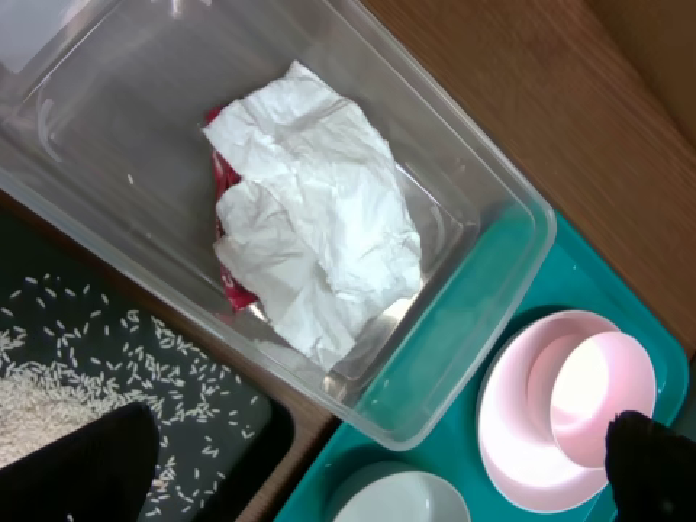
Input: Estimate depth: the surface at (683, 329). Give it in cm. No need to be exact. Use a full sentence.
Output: The surface at (683, 329) has a depth from the camera of 48 cm.
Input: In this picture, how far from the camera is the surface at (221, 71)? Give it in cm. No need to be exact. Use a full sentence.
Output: The distance between the lens and the surface at (221, 71) is 33 cm.
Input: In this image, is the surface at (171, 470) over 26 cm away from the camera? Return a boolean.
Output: True
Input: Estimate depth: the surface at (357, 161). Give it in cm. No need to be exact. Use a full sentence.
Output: The distance between the lens and the surface at (357, 161) is 31 cm.
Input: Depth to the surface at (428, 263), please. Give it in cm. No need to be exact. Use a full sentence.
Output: The camera is separated from the surface at (428, 263) by 38 cm.
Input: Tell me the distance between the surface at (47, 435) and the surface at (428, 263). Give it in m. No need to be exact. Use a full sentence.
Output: The direct distance between the surface at (47, 435) and the surface at (428, 263) works out to 0.29 m.
